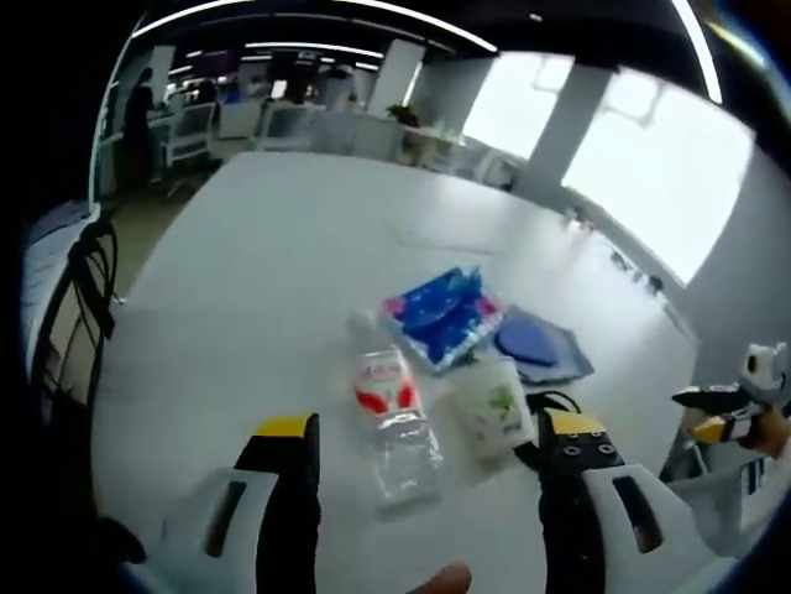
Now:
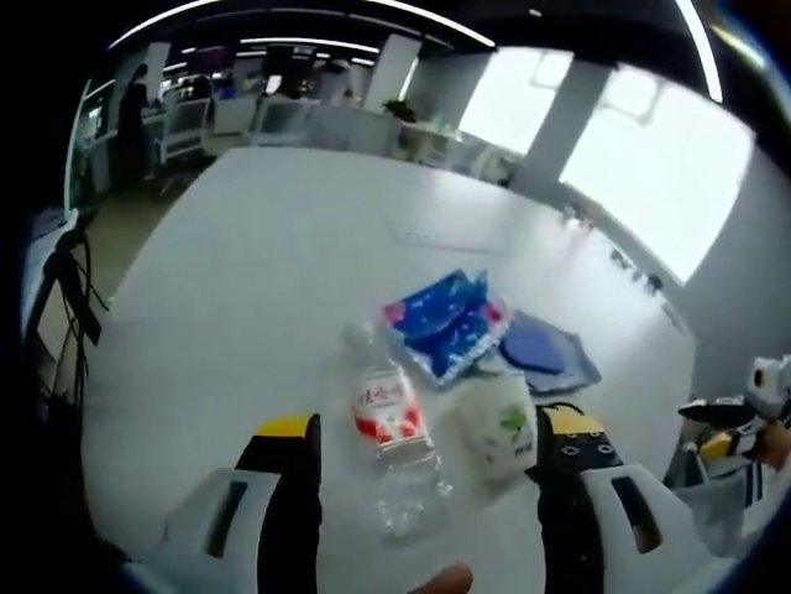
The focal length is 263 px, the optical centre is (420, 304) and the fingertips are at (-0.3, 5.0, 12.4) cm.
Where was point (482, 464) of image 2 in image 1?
[475, 444]
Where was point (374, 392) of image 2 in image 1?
[374, 369]
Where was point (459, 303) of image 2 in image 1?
[455, 297]
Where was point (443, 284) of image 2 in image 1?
[440, 280]
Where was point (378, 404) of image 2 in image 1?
[378, 379]
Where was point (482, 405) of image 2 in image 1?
[475, 389]
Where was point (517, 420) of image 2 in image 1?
[505, 399]
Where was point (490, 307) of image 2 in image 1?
[484, 301]
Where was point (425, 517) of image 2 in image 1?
[421, 487]
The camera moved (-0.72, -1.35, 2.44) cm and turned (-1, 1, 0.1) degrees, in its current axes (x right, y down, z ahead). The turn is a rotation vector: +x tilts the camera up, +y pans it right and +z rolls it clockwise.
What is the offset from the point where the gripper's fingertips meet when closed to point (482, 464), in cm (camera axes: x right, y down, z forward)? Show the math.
Same point in image 1: (475, 444)
Lens distortion: too large to triangulate
Depth by eye ≈ 18.7 cm
Right of the camera ≈ 5.2 cm
Down from the camera ≈ 13.5 cm
Offset = (right, down, depth) − fingertips = (5.2, 13.5, 18.7) − (-0.3, 5.0, 12.4) = (5.5, 8.5, 6.3) cm
If I closed now, would that point be between the fingertips? no
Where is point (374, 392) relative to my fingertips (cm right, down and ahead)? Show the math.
Same point in image 1: (374, 369)
Lens distortion: small
Corrected for the turn = (374, 369) rotated by (1, -1, -0.1) degrees = (370, 364)
Disparity in y = 364 − 392 = -28 px
Pixels from centre = 364 − 304 = 60 px
Depth = (focal length × move down − pixels from centre × move ahead) / disparity = (263 × (-1.35) − 60 × 2.44) / (-28) = (-355.05 − 146.4) / (-28) = -501.45 / (-28) = 17.9 cm
Right of the camera ≈ -3.3 cm
Down from the camera ≈ 6.3 cm
Offset = (right, down, depth) − fingertips = (-3.3, 6.3, 17.9) − (-0.3, 5.0, 12.4) = (-3.0, 1.3, 5.5) cm
If I closed now, would that point be between the fingertips? no
